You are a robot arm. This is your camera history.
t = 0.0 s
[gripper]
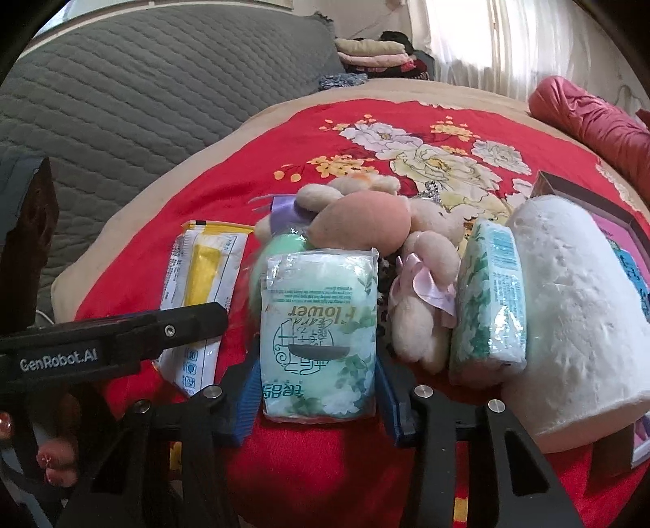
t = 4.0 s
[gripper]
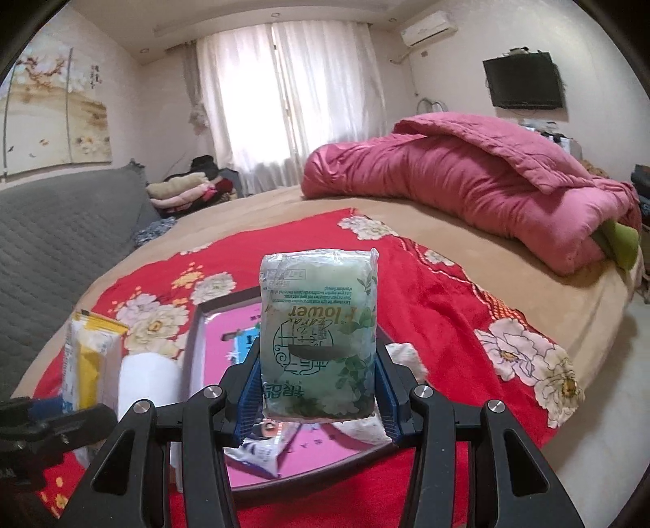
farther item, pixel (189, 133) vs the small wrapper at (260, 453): Pixel (189, 133).
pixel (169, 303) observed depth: 481 millimetres.
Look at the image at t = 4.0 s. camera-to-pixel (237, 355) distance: 297 millimetres.
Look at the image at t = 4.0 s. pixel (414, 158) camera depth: 711 millimetres.
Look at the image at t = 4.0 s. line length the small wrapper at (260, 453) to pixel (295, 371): 125 millimetres.
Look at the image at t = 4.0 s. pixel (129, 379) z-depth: 181 millimetres.
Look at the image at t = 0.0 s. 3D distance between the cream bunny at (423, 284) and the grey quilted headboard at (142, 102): 673 millimetres.
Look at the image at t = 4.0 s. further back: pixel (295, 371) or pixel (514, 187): Pixel (514, 187).
